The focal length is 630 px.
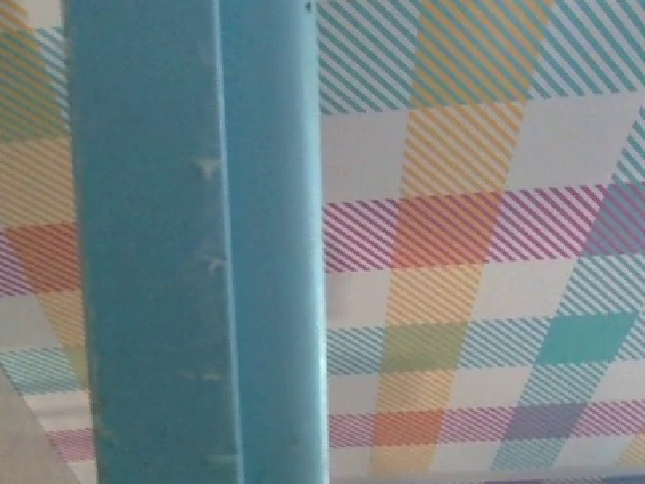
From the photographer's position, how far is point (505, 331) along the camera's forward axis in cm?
69.6

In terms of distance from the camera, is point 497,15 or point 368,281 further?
point 368,281

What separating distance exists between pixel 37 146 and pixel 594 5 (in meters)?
0.412

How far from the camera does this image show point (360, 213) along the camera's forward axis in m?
0.559

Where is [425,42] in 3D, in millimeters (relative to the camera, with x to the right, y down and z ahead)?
(70, -138, 455)

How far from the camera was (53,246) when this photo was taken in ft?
1.798

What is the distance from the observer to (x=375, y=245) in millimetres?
588

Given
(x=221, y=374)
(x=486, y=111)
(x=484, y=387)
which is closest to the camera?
(x=221, y=374)

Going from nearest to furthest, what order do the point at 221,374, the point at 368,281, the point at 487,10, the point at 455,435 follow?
the point at 221,374 → the point at 487,10 → the point at 368,281 → the point at 455,435

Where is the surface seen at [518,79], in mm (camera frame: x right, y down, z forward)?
(140, -118, 484)

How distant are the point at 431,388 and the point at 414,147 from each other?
1.180 ft

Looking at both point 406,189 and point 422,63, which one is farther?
point 406,189

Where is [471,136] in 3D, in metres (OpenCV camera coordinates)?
(0.115, -0.082, 0.515)

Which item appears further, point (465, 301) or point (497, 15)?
point (465, 301)

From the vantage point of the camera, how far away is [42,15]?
0.407m

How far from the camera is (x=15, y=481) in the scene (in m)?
0.663

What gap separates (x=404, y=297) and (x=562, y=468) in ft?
1.591

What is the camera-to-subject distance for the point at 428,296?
64.5cm

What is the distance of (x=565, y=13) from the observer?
452 millimetres

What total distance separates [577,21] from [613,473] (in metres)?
0.751

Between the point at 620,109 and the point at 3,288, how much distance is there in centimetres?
55.7

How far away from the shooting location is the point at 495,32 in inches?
17.98

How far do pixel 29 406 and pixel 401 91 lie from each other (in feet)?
1.877
